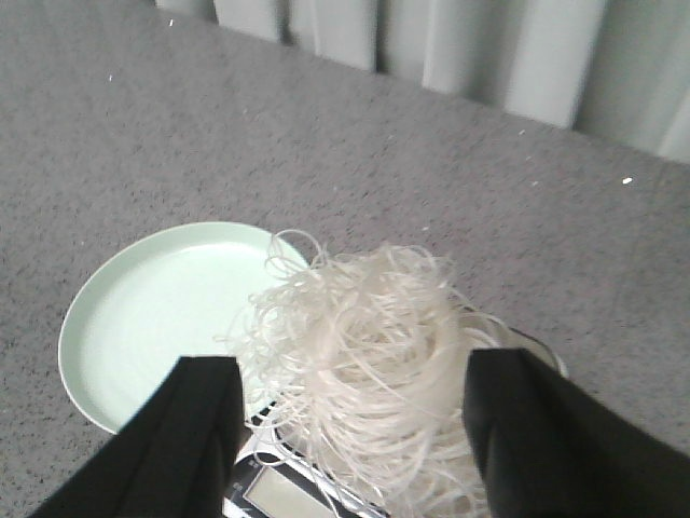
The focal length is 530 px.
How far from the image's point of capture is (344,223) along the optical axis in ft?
1.52

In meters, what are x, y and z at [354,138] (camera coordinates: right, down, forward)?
(0.012, -0.109, 0.538)

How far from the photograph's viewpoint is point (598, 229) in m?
0.45

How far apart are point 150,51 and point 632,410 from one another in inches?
24.80

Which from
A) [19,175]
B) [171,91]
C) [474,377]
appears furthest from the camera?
[171,91]

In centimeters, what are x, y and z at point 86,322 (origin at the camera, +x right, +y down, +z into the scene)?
(-18.8, 5.6, 39.5)

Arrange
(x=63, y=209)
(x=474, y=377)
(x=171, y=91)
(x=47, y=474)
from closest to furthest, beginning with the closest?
(x=474, y=377)
(x=47, y=474)
(x=63, y=209)
(x=171, y=91)

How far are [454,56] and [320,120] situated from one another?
0.16 meters

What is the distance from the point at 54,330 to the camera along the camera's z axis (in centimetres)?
40.3

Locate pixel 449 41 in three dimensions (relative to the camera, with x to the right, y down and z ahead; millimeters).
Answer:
(111, -212, 553)

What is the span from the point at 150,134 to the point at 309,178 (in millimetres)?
182

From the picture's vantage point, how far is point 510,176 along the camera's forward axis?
49.7cm

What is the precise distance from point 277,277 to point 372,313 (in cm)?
15.5

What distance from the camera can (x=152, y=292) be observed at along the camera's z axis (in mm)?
418

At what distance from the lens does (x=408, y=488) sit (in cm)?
26.1

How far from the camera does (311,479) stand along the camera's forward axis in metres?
0.31

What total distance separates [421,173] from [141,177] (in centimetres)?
26.6

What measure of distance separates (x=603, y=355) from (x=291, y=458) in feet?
0.75

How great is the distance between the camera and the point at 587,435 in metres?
0.08

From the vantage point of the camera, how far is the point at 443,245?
0.44 m

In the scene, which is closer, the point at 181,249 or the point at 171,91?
the point at 181,249

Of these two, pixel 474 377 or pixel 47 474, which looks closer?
pixel 474 377
